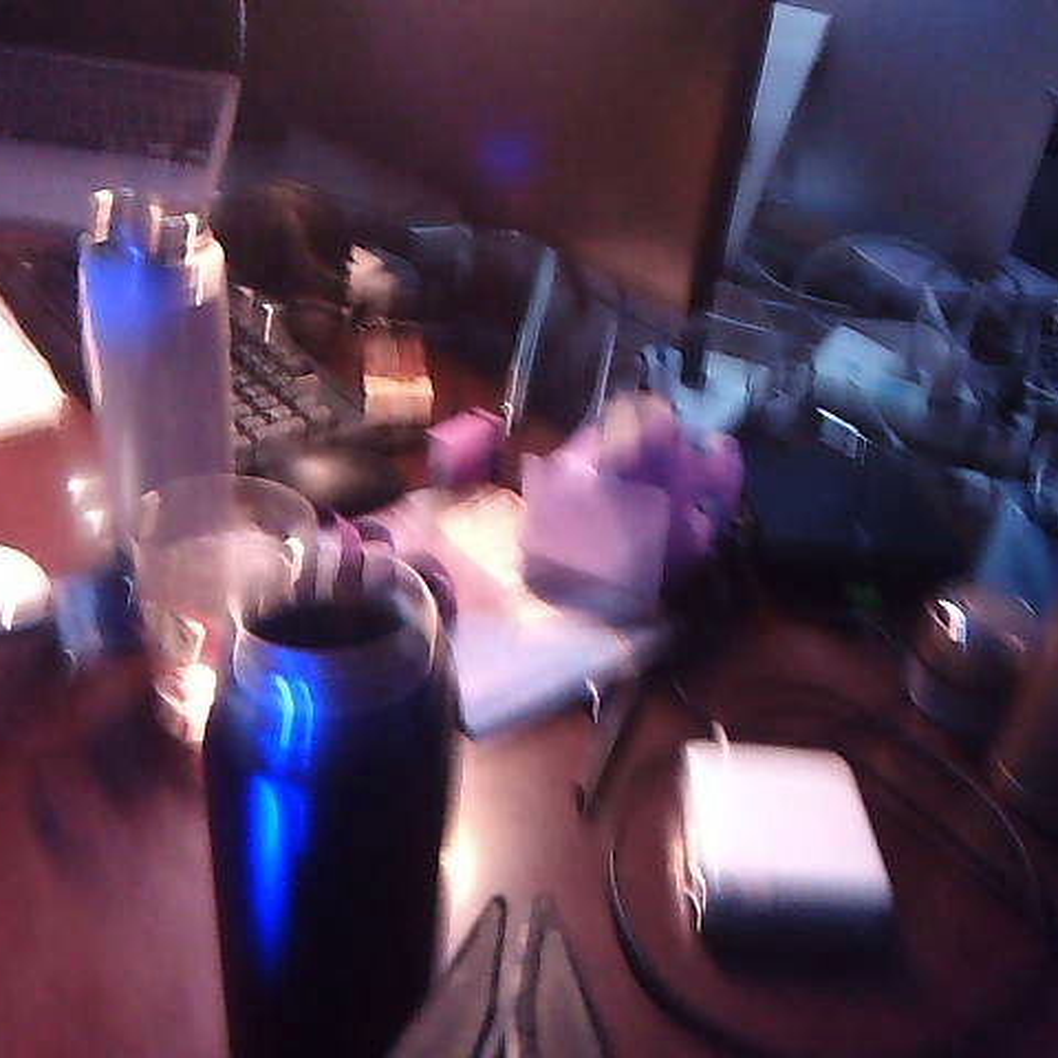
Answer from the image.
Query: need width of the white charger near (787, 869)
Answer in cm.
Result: 8.1 centimetres
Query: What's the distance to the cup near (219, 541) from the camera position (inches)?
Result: 18.1 inches
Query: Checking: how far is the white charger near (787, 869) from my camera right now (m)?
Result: 0.411 metres
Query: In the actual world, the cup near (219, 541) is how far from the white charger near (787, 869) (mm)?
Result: 288 millimetres
